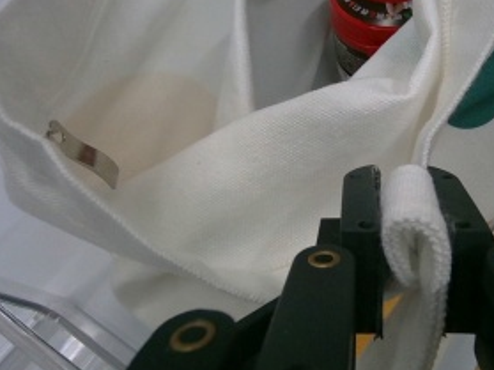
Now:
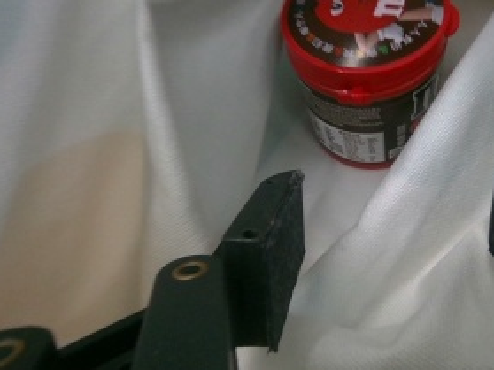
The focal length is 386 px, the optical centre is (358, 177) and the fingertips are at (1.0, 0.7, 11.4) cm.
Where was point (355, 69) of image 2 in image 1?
[383, 28]
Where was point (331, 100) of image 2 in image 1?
[362, 54]
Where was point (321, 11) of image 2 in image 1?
out of view
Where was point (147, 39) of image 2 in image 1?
out of view
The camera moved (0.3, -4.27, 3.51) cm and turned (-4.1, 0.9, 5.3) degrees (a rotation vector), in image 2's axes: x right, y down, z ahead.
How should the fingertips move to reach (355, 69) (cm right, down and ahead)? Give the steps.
In image 1: (383, 28)
Lens distortion: small
With the camera's turn undone = (383, 28) rotated by (4.1, -0.9, -5.3) degrees = (362, -6)
Disparity in y = -6 - 69 = -75 px
Pixels from centre = -6 - 177 = -183 px
Depth = (focal length · move down - pixels from centre · move ahead) / disparity = (386 · (-4.27) - (-183) · 3.51) / (-75) = (-1648.22 - (-642.33)) / (-75) = -1005.89 / (-75) = 13.4 cm
Right of the camera = (x - centre x) · depth / focal length = (355 - 358) · 13.4 / 386 = -0.1 cm
Down from the camera = (y - centre y) · depth / focal length = (69 - 177) · 13.4 / 386 = -3.7 cm
From the fingertips = (right, down, depth) - fingertips = (-0.1, -3.7, 13.4) - (1.0, 0.7, 11.4) = (-1.1, -4.4, 2.0) cm
Between the fingers? no
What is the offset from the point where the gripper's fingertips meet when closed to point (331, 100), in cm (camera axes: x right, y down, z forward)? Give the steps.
In image 1: (362, 54)
Lens distortion: small
With the camera's turn undone = (362, 54) rotated by (4.1, -0.9, -5.3) degrees = (343, 23)
Disparity in y = 23 - 100 = -77 px
Pixels from centre = 23 - 177 = -154 px
Depth = (focal length · move down - pixels from centre · move ahead) / disparity = (386 · (-4.27) - (-154) · 3.51) / (-77) = (-1648.22 - (-540.54)) / (-77) = -1107.68 / (-77) = 14.4 cm
Right of the camera = (x - centre x) · depth / focal length = (331 - 358) · 14.4 / 386 = -1.0 cm
Down from the camera = (y - centre y) · depth / focal length = (100 - 177) · 14.4 / 386 = -2.9 cm
From the fingertips = (right, down, depth) - fingertips = (-1.0, -2.9, 14.4) - (1.0, 0.7, 11.4) = (-2.0, -3.6, 3.0) cm
Between the fingers? no
